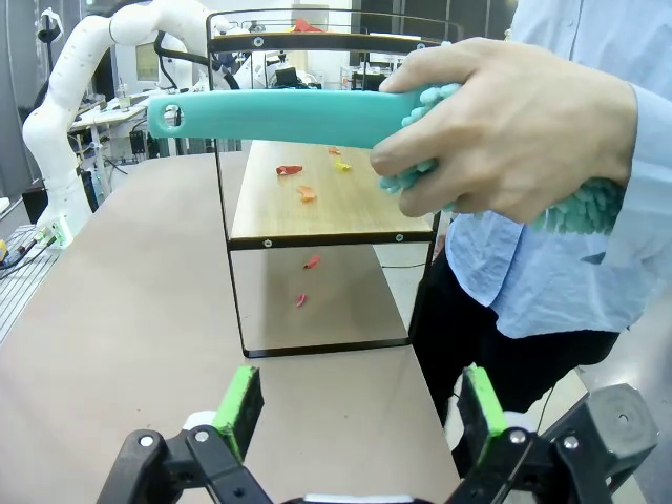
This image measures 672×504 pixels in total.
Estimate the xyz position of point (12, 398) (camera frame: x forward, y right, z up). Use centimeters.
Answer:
(39.0, -45.3, -19.6)

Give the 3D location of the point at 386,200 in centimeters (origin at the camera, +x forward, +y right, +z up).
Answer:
(39.7, 6.3, 6.5)

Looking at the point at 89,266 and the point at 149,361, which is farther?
the point at 89,266

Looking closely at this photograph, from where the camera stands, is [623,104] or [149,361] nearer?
[623,104]

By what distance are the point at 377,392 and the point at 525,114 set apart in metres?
0.32

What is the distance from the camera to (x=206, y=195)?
0.88 metres

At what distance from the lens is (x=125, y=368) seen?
1.448ft

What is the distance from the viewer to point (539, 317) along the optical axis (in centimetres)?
39.4

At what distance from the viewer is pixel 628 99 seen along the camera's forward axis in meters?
0.13

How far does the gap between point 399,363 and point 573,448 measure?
0.35m

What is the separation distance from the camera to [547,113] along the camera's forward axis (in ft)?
0.45

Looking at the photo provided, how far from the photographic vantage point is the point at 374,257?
59.3cm

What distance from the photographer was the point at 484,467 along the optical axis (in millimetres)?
78

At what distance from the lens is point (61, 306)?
568mm

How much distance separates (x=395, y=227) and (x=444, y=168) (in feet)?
0.64

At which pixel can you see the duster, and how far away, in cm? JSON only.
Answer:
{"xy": [316, 118], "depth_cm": 18.2}

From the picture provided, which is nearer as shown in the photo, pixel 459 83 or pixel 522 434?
pixel 522 434

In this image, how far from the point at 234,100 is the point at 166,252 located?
564mm
